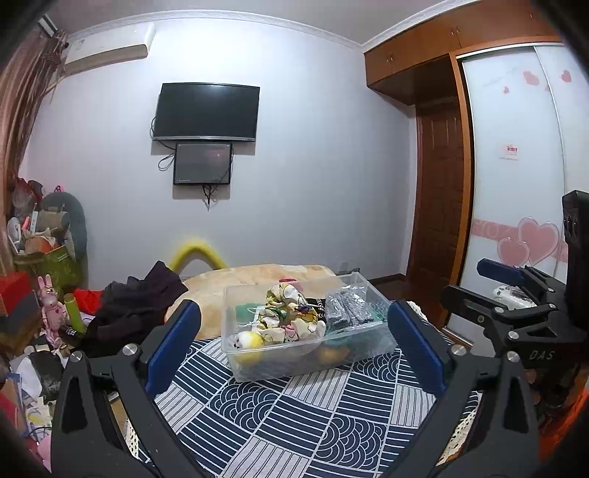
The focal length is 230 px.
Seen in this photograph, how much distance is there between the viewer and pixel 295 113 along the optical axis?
158.0 cm

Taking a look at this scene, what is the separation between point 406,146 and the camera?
2079mm

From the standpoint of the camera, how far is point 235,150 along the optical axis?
1.480 meters

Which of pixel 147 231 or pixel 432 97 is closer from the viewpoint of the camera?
pixel 147 231

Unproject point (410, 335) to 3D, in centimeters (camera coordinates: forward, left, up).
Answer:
(8.6, -5.2, -4.4)

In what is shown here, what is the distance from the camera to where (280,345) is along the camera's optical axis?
24.6 centimetres

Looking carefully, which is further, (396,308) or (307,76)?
(307,76)

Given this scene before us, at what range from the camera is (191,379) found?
24.8cm

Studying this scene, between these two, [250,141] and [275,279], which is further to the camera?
[250,141]

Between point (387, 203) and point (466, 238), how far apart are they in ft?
3.505

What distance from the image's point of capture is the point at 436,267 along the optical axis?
189.9 cm

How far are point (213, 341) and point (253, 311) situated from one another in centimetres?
9.4

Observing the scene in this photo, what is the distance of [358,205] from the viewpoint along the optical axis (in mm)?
1970

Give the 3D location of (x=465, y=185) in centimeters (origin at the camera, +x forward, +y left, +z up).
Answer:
(106.4, -103.5, 31.5)

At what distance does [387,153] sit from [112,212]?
241.6cm

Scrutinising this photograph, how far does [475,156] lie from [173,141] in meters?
1.970

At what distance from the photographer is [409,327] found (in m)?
0.088

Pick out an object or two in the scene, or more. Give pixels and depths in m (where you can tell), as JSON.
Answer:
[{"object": "grey sparkly pouch", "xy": [346, 307], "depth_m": 0.311}, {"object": "floral cloth", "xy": [285, 312], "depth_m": 0.284}, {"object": "clear plastic bin", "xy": [294, 353]}]
